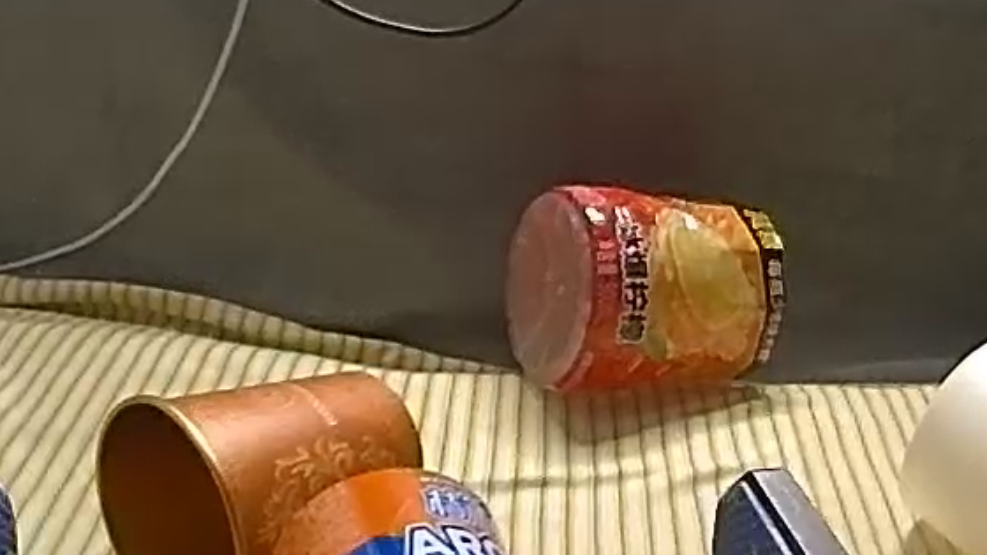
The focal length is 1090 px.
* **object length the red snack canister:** 0.117 meters
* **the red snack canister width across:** 0.076 meters
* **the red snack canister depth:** 0.402 meters
